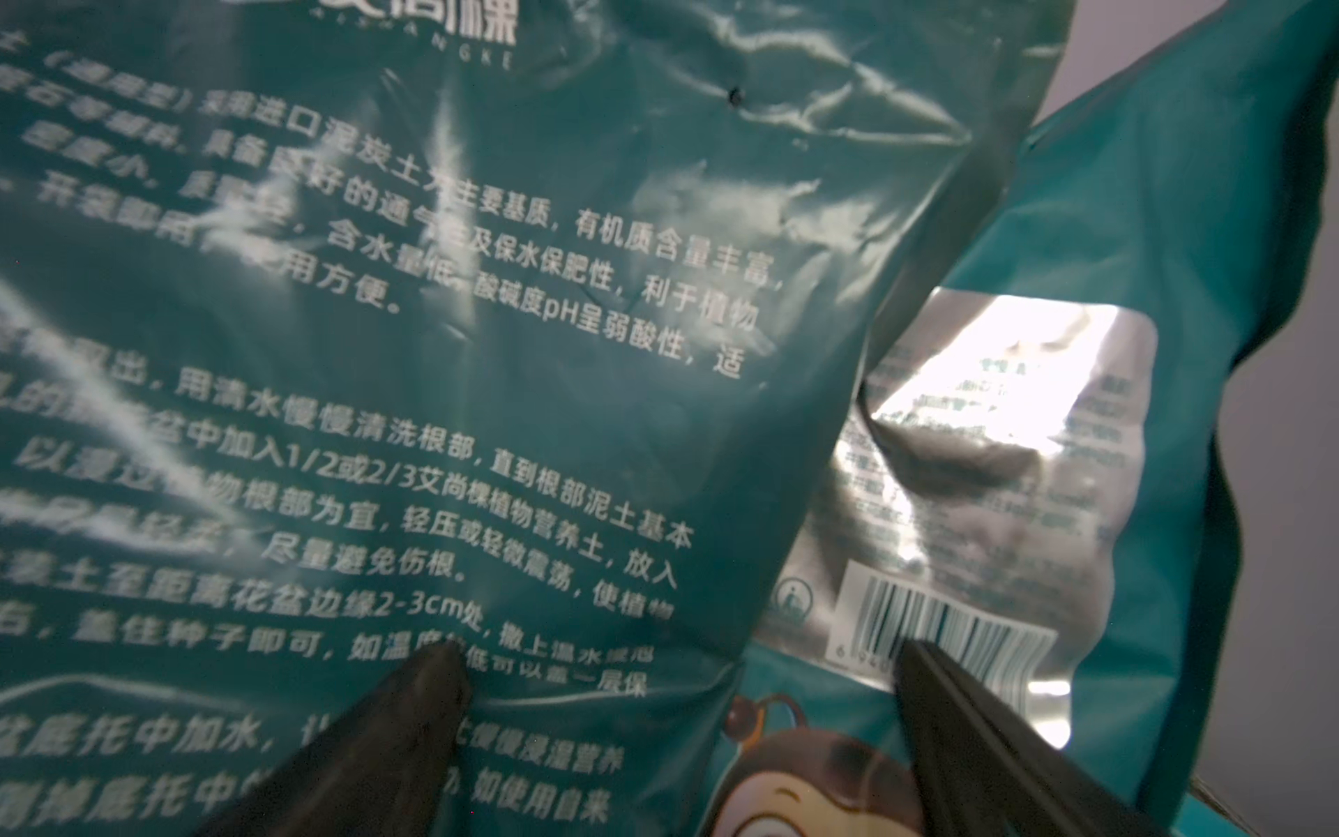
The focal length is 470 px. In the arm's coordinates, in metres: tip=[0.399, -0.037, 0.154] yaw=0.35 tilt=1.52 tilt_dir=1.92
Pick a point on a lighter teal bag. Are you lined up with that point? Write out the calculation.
Lighter teal bag: pixel (1160, 289)
Where the gripper would land if lowered straight down: (672, 678)
Error right in the image ≈ 0.094 m
Error up in the image ≈ 0.033 m
Image right, in the arm's axes = (cos(yaw), sin(yaw)) = (cos(0.35), sin(0.35)) = (0.939, 0.343)
Image up, in the arm's axes = (-sin(yaw), cos(yaw)) = (-0.343, 0.939)
Move = error right * image right + error up * image up = 0.094 * (0.939, 0.343) + 0.033 * (-0.343, 0.939) = (0.077, 0.063) m
New position = tip + move = (0.399, -0.037) + (0.077, 0.063) = (0.476, 0.026) m
Length of the move = sqrt(0.077^2 + 0.063^2) = 0.099 m
Lined up (within 0.02 m)? 0.099 >= 0.02, so no
